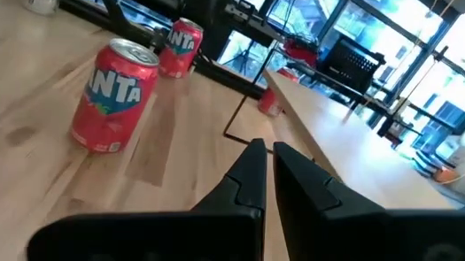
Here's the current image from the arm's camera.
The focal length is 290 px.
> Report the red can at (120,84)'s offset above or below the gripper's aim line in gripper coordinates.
Go 3.0 centimeters down.
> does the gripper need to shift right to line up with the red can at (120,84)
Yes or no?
no
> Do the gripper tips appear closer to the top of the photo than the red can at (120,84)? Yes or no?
No.
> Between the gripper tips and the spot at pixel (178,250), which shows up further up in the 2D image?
In the 2D image, the gripper tips appear further up.
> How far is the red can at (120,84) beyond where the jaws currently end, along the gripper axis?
18.2 centimeters ahead.
